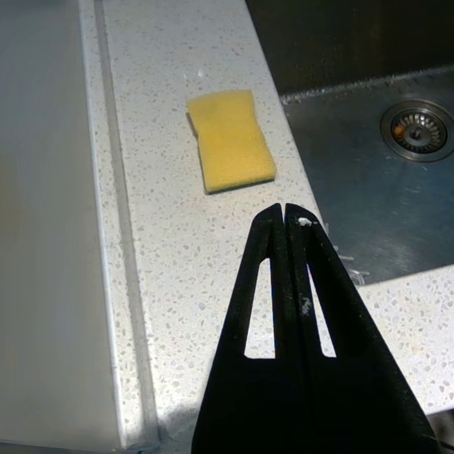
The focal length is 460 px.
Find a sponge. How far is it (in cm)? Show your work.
Position in the image: (230, 140)
Opposite edges: (197, 147), (262, 132)
Size in the image = √((262 − 197)² + (147 − 132)²) = 67 px
True size ≈ 5.7 cm
Depth = focal length × true size / size in the image = 460 × 5.7 / 67 = 39.1 cm
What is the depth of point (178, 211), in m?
0.393
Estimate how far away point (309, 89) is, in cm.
73.2
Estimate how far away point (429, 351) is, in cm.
33.7
